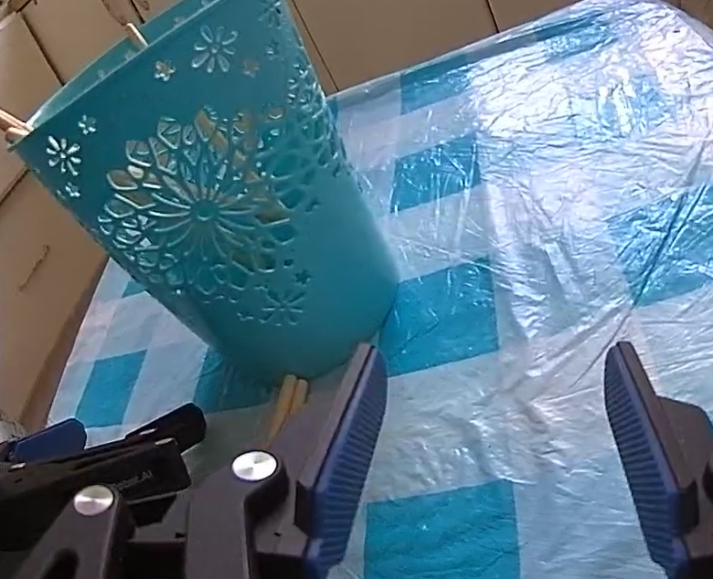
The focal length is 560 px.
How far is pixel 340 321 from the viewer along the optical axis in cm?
24.3

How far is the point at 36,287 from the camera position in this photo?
4.006ft

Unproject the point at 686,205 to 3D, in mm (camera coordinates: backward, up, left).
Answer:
(-211, 34, -141)

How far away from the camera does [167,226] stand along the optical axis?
0.629 feet

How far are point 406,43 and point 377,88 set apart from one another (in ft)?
2.319

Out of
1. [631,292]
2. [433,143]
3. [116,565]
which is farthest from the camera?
[433,143]

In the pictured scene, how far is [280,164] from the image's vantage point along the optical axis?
200 mm

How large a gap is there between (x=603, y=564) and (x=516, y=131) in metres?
0.247

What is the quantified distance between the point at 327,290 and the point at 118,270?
0.274 m

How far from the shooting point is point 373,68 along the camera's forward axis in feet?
3.675

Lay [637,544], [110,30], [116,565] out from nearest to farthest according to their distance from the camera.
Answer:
1. [116,565]
2. [637,544]
3. [110,30]

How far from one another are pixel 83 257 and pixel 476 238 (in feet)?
4.479

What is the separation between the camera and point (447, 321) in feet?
0.792

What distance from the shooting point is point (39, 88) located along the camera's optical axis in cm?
122.6

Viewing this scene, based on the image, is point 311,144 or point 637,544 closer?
point 637,544

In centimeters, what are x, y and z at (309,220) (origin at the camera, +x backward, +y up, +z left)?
(-21.5, 2.6, 1.8)

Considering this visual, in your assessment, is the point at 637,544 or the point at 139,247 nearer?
the point at 637,544

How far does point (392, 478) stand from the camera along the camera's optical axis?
0.202 m

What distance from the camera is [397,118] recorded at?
0.386m

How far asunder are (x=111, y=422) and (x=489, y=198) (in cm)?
25.5

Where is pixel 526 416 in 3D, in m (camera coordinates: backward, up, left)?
(-0.190, -0.046, -0.059)

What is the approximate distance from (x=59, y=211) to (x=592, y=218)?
1400 mm

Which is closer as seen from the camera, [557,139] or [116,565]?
[116,565]
